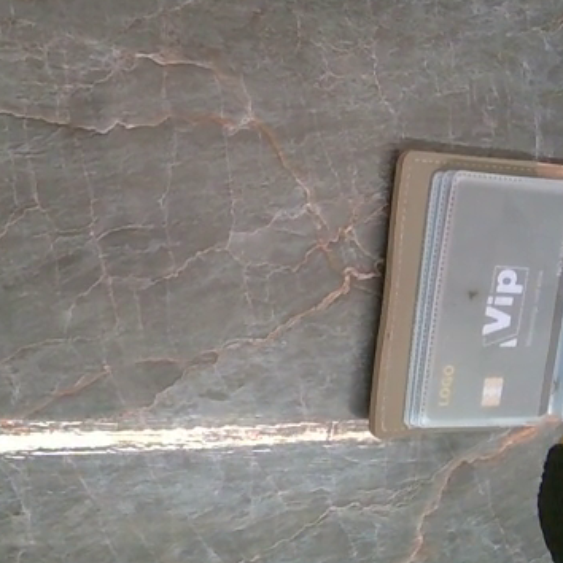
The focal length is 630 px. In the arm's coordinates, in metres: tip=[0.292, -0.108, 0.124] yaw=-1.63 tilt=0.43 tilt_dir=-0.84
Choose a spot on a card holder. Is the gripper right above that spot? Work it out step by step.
Card holder: pixel (555, 299)
Where the gripper would land: (131, 287)
Error right in the picture ≈ 0.157 m
Error up in the picture ≈ -0.015 m
Picture right, in the arm's axes = (cos(yaw), sin(yaw)) = (cos(-1.63), sin(-1.63)) = (-0.059, -0.998)
Picture up, in the arm's axes = (-sin(yaw), cos(yaw)) = (0.998, -0.059)
Move = error right × picture right + error up × picture up = 0.157 × (-0.059, -0.998) + (-0.015) × (0.998, -0.059) = (-0.024, -0.156) m
Goal = tip + move = (0.292, -0.108) + (-0.024, -0.156) = (0.268, -0.264) m
Distance to move = √((-0.024)² + (-0.156)²) = 0.158 m
Lined up (within 0.02 m)? 0.158 ≥ 0.02, so no
